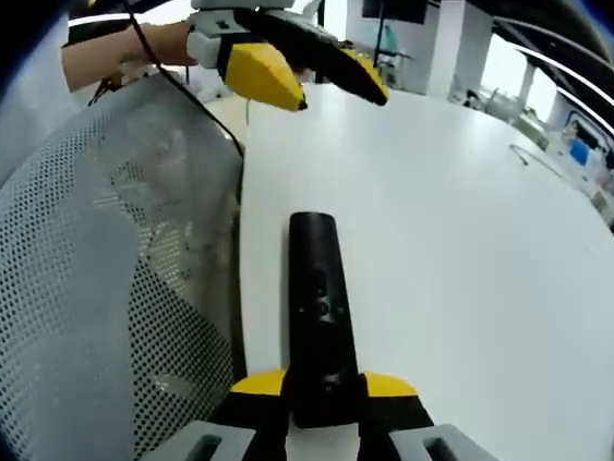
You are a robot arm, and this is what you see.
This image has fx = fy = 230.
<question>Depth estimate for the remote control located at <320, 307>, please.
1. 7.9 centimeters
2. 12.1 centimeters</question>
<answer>2.</answer>
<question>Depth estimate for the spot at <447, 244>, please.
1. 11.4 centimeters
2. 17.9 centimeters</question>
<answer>2.</answer>
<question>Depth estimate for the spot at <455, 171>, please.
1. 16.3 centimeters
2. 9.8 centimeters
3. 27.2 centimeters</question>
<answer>3.</answer>
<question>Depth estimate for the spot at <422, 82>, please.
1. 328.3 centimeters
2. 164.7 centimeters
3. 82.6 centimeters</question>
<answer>1.</answer>
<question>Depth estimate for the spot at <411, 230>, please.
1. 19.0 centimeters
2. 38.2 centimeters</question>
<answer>1.</answer>
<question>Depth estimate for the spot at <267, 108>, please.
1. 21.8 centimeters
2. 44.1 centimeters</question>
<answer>2.</answer>
